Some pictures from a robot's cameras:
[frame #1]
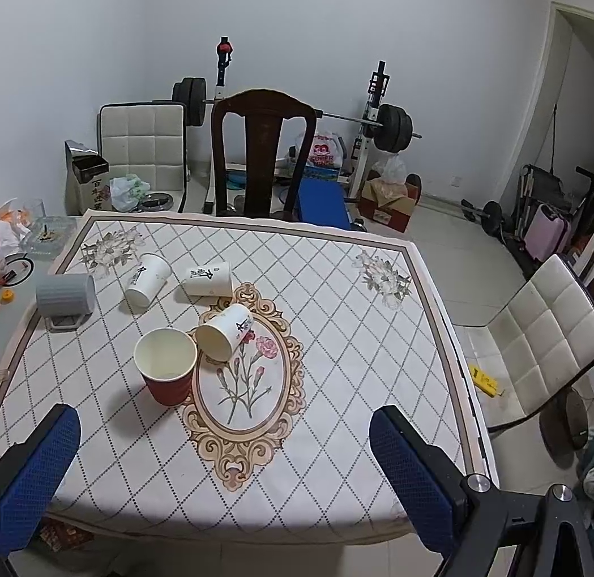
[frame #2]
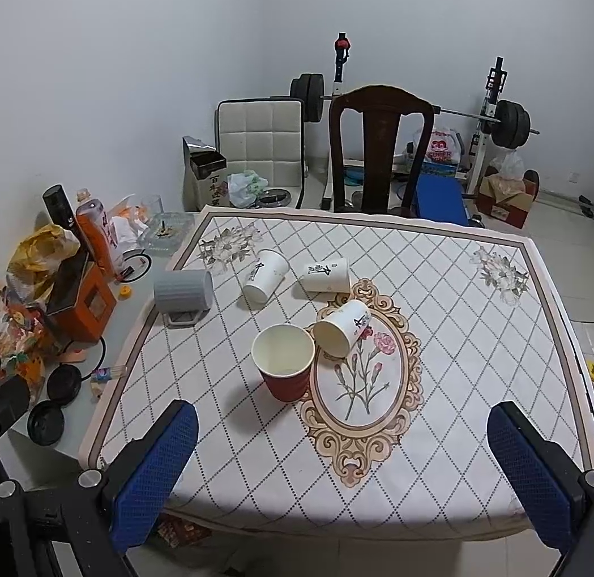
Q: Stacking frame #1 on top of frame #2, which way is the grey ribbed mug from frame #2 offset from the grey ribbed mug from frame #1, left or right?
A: Right.
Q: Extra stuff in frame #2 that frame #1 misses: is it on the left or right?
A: Left.
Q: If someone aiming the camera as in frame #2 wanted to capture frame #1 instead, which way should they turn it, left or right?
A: Right.
